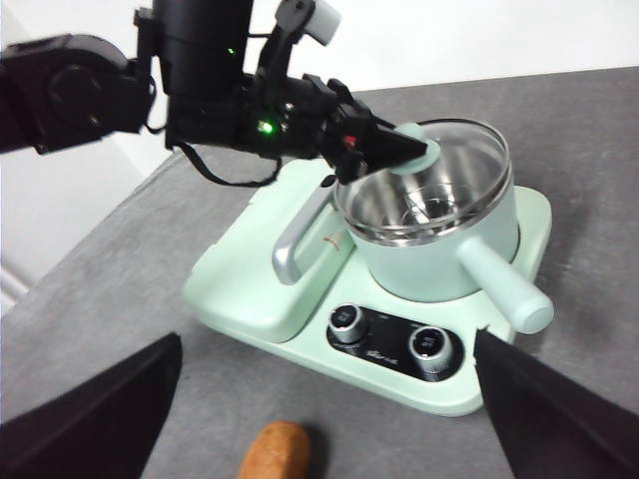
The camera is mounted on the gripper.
1. How far to the side of the end effector does the lid lie?
right by 6.6 cm
2. Along the tool's pointing axis, how far past the tip is the lid?
roughly 30.2 cm
